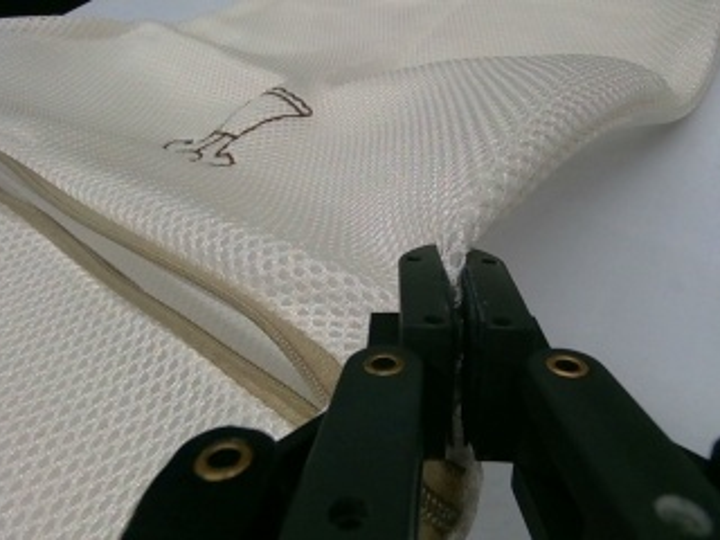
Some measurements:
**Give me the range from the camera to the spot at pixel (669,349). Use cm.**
16.6 centimetres

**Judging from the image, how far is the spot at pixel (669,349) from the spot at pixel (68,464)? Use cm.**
19.1 centimetres

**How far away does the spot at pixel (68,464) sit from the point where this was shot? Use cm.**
13.2 centimetres

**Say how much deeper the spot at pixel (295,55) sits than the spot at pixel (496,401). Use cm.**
28.5 centimetres

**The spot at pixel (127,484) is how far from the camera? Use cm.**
12.3 centimetres

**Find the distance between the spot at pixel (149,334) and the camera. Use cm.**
15.6 centimetres

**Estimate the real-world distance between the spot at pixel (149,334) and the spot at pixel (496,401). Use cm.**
11.7 centimetres

